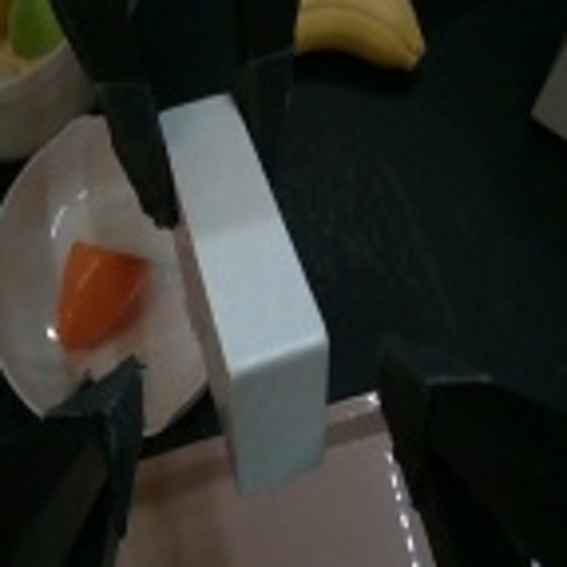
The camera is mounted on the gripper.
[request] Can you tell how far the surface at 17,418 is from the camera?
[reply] ~30.7 centimeters
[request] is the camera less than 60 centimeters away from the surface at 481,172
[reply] yes
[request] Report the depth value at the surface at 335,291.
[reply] ~33.9 centimeters
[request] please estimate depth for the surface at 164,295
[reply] ~32.5 centimeters
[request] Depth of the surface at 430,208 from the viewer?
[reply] ~36.0 centimeters
